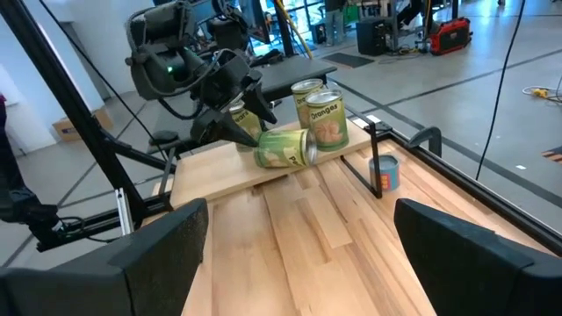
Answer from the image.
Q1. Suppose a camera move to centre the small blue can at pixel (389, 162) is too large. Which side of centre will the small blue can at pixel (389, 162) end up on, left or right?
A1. left

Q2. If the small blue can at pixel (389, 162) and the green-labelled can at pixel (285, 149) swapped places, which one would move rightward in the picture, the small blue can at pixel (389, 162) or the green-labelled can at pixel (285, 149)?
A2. the green-labelled can

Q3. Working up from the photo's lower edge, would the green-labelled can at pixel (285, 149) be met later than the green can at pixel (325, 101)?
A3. no

